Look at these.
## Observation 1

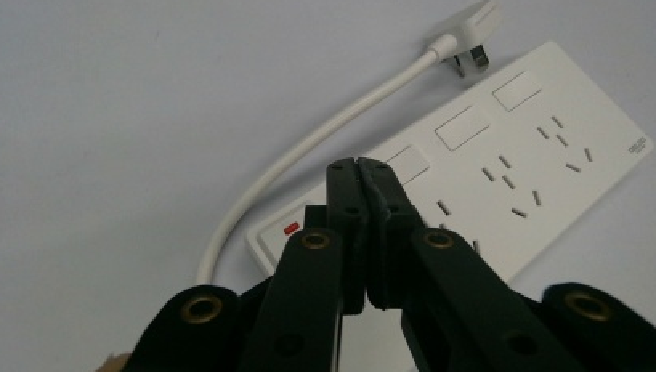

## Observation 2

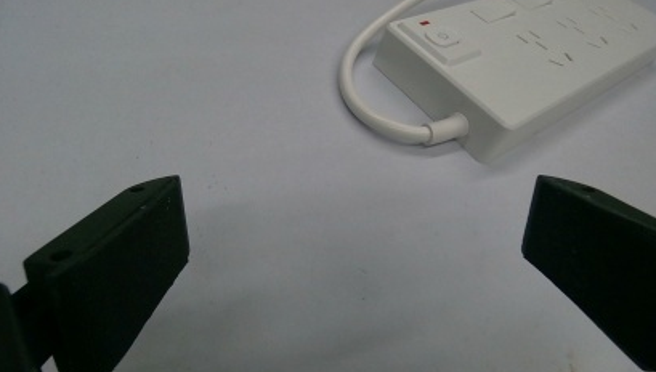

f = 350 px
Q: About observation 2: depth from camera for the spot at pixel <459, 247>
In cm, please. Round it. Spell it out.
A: fourteen centimetres
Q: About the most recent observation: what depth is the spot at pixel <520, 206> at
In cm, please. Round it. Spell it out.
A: sixteen centimetres
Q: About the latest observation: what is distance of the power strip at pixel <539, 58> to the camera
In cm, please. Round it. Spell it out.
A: nineteen centimetres
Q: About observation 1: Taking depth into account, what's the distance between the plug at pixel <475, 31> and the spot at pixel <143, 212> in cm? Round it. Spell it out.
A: twenty centimetres
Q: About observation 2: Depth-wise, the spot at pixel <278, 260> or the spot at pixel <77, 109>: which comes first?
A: the spot at pixel <278, 260>
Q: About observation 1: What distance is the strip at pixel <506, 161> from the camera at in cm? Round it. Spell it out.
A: seventeen centimetres
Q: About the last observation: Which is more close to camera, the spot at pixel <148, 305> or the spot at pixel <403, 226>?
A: the spot at pixel <148, 305>
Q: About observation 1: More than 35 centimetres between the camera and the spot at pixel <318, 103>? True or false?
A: false
